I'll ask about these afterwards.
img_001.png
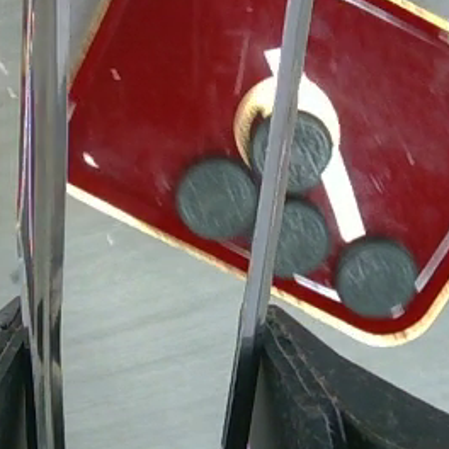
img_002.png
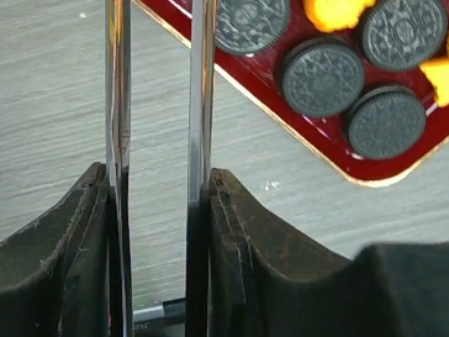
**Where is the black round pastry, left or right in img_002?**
Right

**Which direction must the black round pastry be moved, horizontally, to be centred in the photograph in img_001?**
Left

